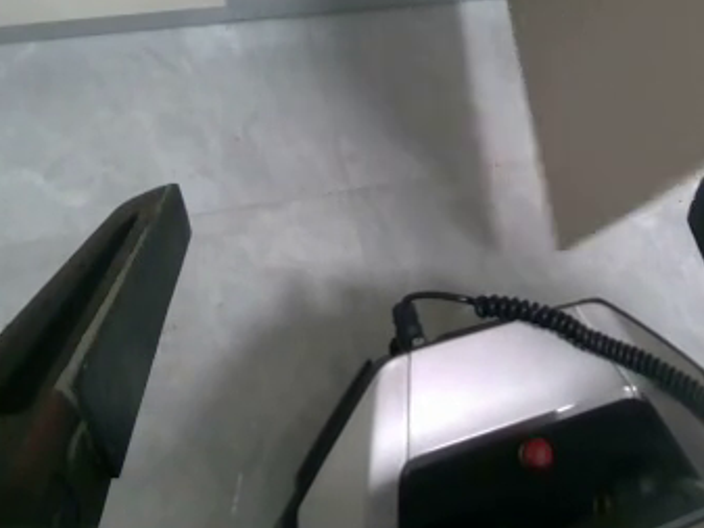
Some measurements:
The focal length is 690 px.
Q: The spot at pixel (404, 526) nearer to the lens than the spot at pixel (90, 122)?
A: Yes.
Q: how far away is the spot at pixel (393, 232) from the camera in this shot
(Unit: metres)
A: Looking through the camera, the spot at pixel (393, 232) is about 0.894 m away.
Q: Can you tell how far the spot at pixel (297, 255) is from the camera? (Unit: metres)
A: The spot at pixel (297, 255) has a depth from the camera of 0.862 m.
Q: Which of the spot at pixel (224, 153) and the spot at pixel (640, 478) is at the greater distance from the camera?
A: Comparing the spot at pixel (224, 153) with the spot at pixel (640, 478), the object at greater depth is the spot at pixel (224, 153).
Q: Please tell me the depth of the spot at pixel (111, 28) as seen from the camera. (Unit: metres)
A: From where the picture was taken, the spot at pixel (111, 28) is about 0.881 m away.
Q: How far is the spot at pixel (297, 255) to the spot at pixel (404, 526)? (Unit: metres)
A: The estimated distance from the spot at pixel (404, 526) to the spot at pixel (297, 255) is 0.393 m.
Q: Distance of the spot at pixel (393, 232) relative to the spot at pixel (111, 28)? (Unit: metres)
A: Going straight from the spot at pixel (111, 28) to the spot at pixel (393, 232) covers 0.450 m.
